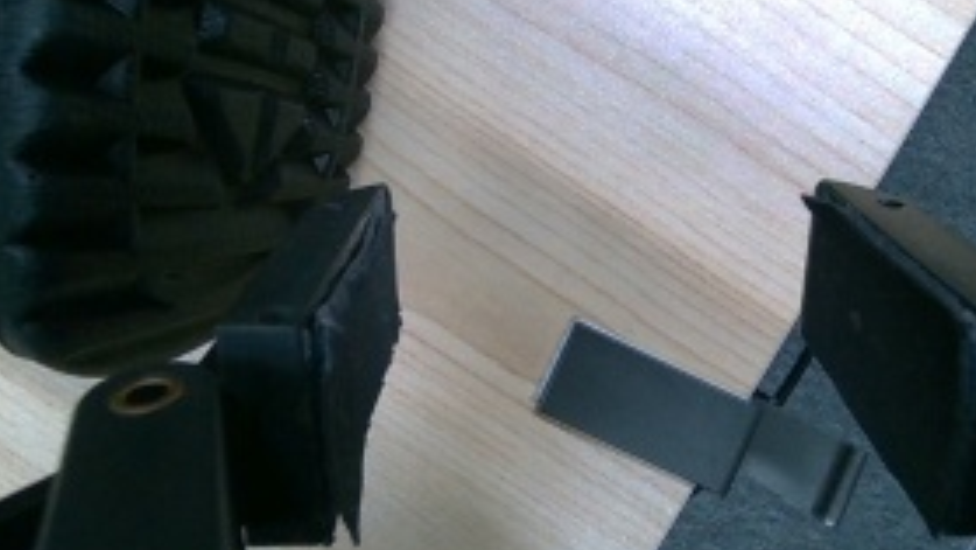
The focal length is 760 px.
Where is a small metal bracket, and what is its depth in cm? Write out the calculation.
Position in the image: (708, 436)
Edges: (681, 474), (717, 391)
Size in the image = √((717 − 681)² + (474 − 391)²) = 90 px
Real size ≈ 1.9 cm
Depth = focal length × real size ÷ size in the image = 760 × 1.9 ÷ 90 = 16.0 cm
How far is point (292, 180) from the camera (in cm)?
13.2
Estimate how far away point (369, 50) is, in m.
0.154
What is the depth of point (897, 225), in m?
0.086
